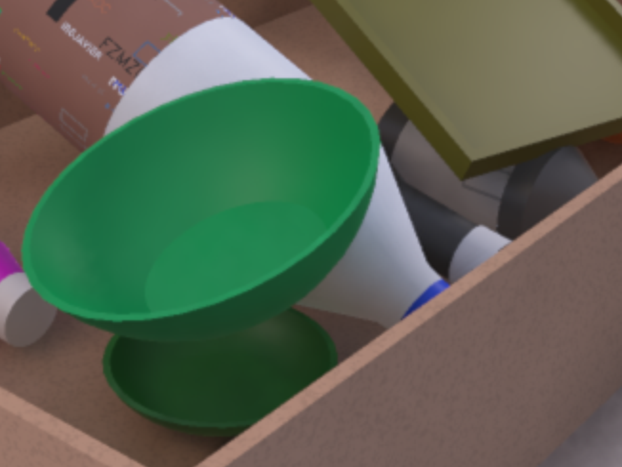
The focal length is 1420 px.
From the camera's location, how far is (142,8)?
0.596 m

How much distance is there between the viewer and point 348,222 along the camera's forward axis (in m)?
0.476

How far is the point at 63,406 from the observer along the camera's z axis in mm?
609

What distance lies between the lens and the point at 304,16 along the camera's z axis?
1.004 metres

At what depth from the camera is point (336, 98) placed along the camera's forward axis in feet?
1.757

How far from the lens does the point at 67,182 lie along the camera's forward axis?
551 millimetres

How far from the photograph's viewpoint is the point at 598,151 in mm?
835

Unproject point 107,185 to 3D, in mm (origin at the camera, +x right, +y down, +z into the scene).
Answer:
(-77, -18, 560)

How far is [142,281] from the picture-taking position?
54.5cm

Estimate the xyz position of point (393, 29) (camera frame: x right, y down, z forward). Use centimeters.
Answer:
(4.1, -10.2, 71.4)

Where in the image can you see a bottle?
[84,14]
